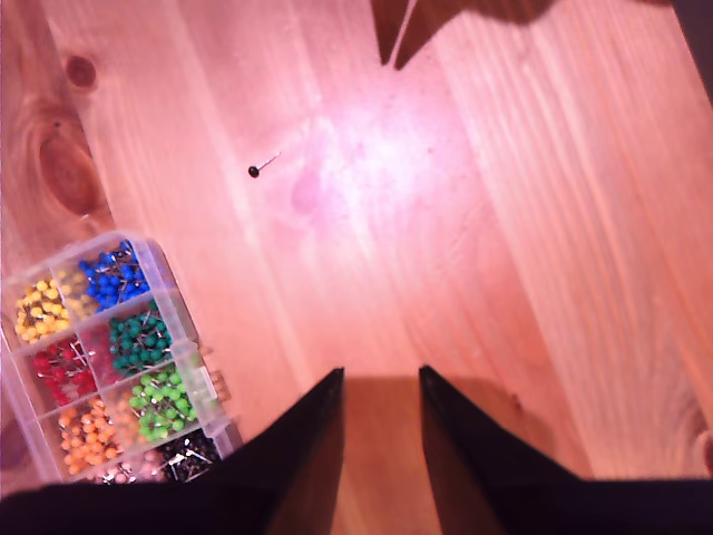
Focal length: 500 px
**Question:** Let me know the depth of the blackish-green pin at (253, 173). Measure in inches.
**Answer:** 7.6

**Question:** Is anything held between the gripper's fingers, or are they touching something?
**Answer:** No, the gripper is empty and doesn't seem to be touching anything.

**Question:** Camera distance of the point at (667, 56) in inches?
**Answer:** 7.2

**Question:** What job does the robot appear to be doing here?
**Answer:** Picking up or sorting pins

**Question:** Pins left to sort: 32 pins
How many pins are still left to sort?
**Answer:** There are 32 pins left to sort.

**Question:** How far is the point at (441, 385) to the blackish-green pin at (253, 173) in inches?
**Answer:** 4.6

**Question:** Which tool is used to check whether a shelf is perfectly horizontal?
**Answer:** A spirit level

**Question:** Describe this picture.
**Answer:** A gripper is over a wooden surface with a clear divided box of colourful round-headed pins on the left and a single dark-headed pin lying loose.

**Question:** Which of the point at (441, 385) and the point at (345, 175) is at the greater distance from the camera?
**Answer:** point at (345, 175)

